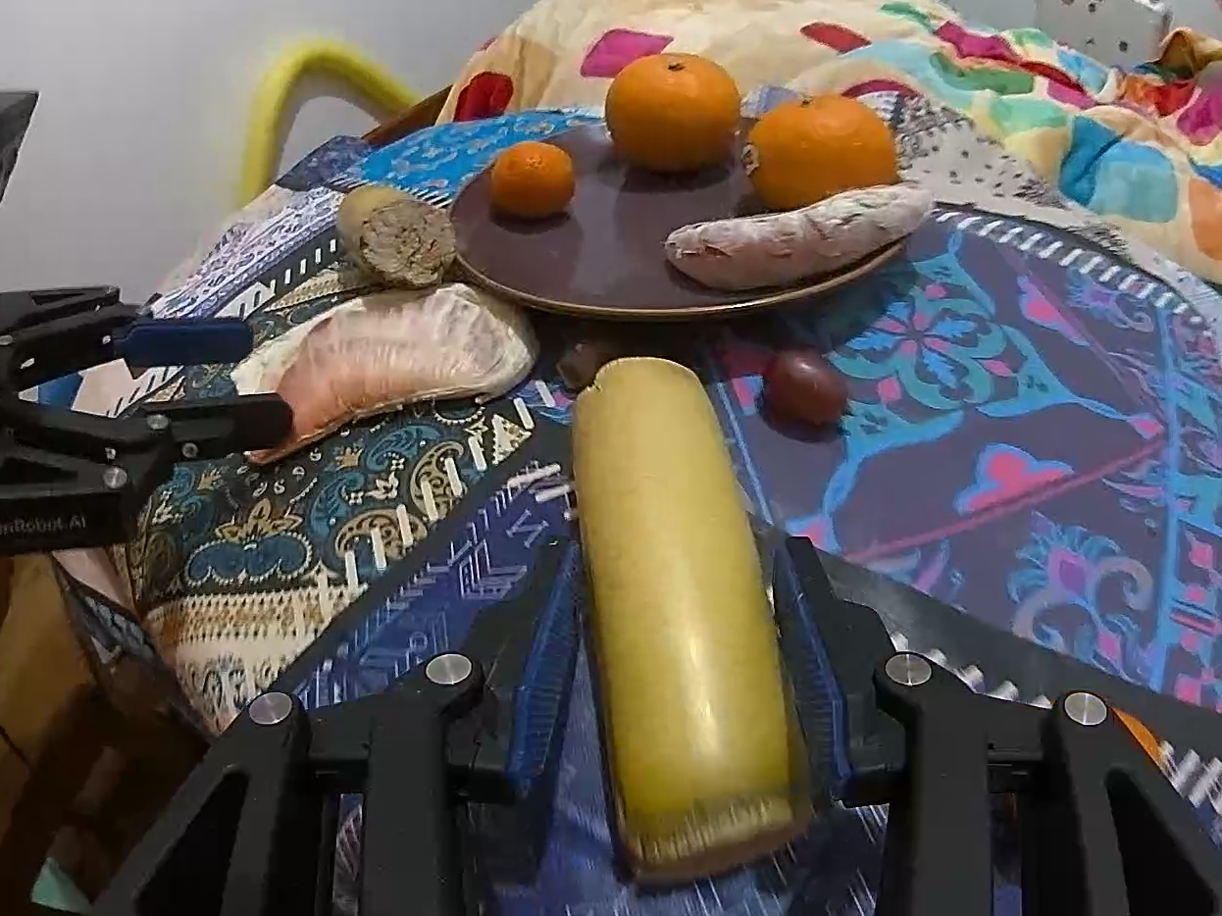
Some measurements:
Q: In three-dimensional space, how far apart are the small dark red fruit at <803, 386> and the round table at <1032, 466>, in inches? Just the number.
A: 2.9
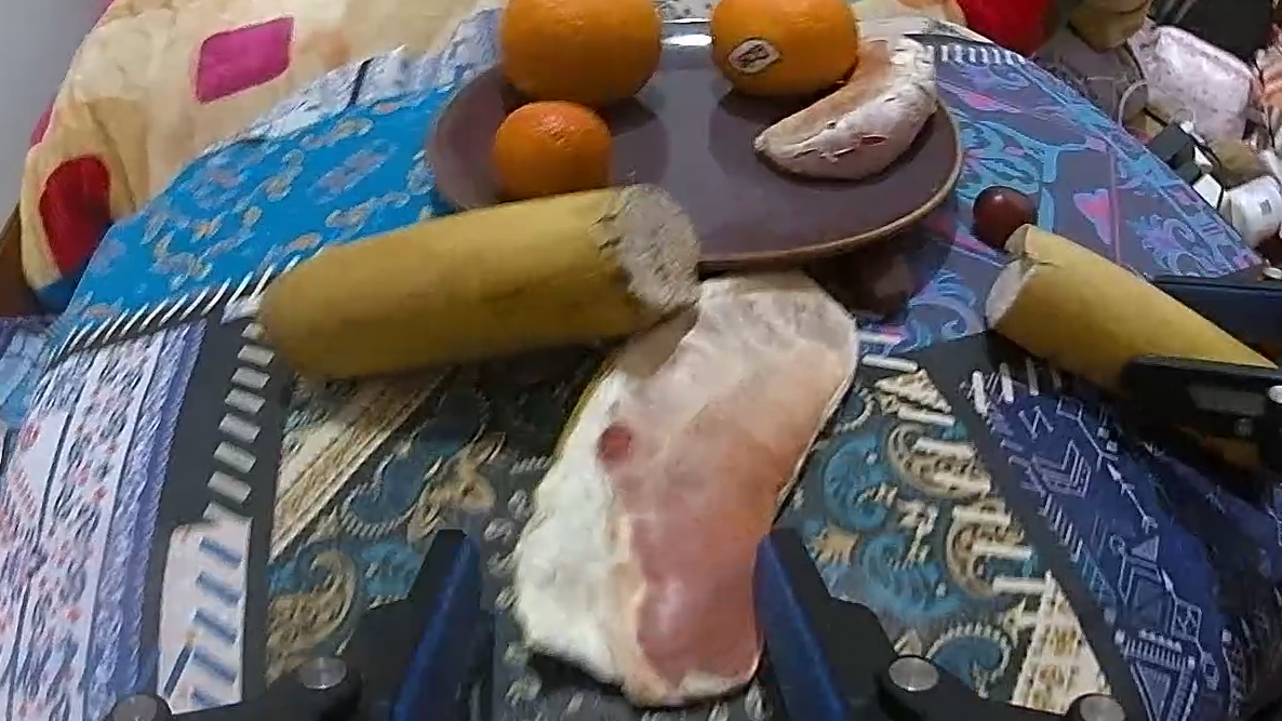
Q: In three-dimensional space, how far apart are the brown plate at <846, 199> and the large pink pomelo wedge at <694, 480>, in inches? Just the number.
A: 4.7
